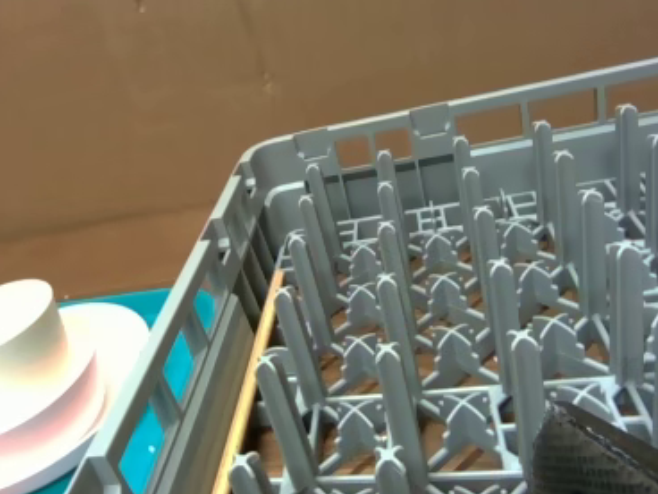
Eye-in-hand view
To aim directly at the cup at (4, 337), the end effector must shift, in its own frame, down.
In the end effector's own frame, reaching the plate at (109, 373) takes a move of 10.0 cm to the left, 18.6 cm down and 23.9 cm forward.
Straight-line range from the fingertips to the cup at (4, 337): 27.9 cm.
